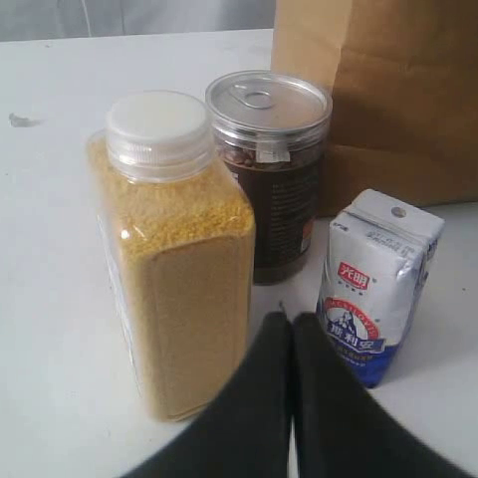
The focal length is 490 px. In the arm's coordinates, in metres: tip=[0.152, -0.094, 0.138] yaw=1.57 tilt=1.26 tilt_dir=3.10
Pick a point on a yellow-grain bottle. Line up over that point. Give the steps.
Yellow-grain bottle: pixel (172, 259)
Where the gripper would land: below the image
Offset right in the image ≈ -0.039 m
Offset up in the image ≈ 0.055 m
Image right, in the arm's axes = (cos(yaw), sin(yaw)) = (cos(1.57), sin(1.57)) = (0.001, 1.000)
Image up, in the arm's axes = (-sin(yaw), cos(yaw)) = (-1.000, 0.001)
Move = offset right · image right + offset up · image up = -0.039 · (0.001, 1.000) + 0.055 · (-1.000, 0.001) = (-0.055, -0.039) m
Goal = tip + move = (0.152, -0.094) + (-0.055, -0.039) = (0.097, -0.133) m
Distance to move = √((-0.055)² + (-0.039)²) = 0.067 m
Lined up to begin with (within 0.02 m)? 0.067 ≥ 0.02, so no
